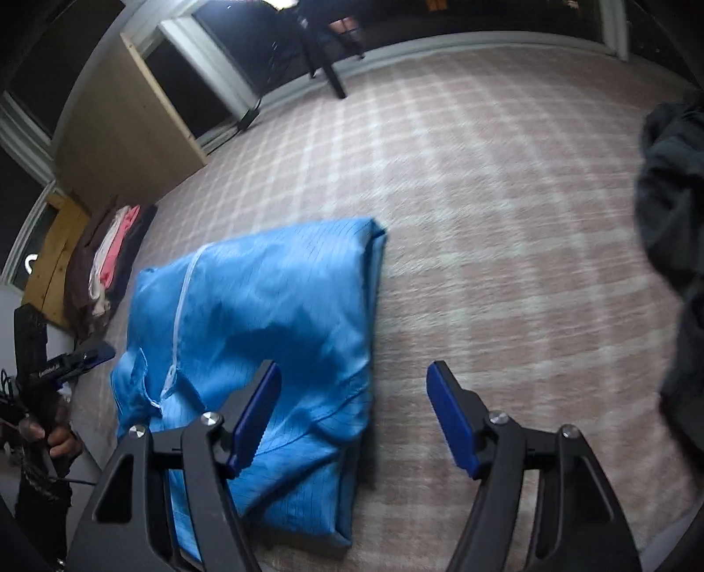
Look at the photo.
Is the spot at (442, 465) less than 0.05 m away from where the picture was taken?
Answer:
no
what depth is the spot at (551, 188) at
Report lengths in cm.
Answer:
Roughly 14.3 cm from the viewpoint.
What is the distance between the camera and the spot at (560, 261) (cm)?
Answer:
The camera is 12.4 cm from the spot at (560, 261).
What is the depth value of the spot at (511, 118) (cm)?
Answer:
Approximately 18.6 cm.
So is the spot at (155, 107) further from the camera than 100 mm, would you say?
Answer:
yes
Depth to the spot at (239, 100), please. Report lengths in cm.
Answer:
Its depth is about 44.6 cm.
